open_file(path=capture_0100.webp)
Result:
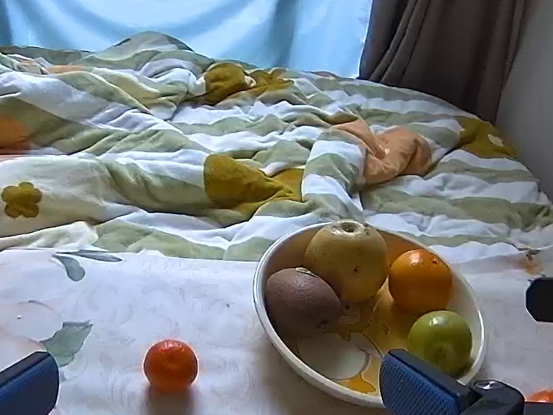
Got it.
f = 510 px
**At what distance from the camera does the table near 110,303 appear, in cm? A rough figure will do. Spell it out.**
Forty-one centimetres

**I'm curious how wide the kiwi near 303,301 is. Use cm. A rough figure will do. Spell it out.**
Five centimetres

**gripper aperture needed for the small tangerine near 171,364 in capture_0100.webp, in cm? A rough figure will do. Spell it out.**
Four centimetres

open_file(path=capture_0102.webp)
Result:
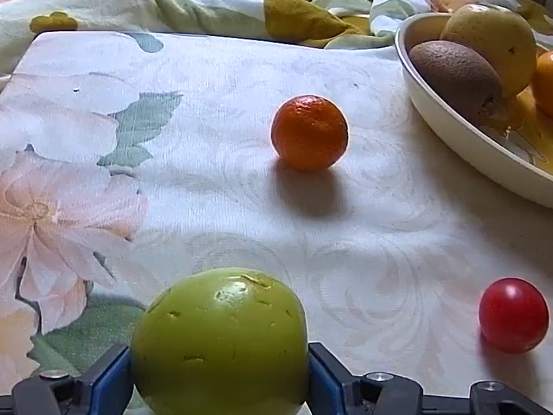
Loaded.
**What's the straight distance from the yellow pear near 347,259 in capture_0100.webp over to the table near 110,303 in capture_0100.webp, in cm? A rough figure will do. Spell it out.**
Nineteen centimetres

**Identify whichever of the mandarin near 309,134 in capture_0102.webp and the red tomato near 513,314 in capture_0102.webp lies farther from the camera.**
The mandarin

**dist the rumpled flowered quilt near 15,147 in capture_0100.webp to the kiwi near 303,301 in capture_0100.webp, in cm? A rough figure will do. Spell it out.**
Seventy centimetres

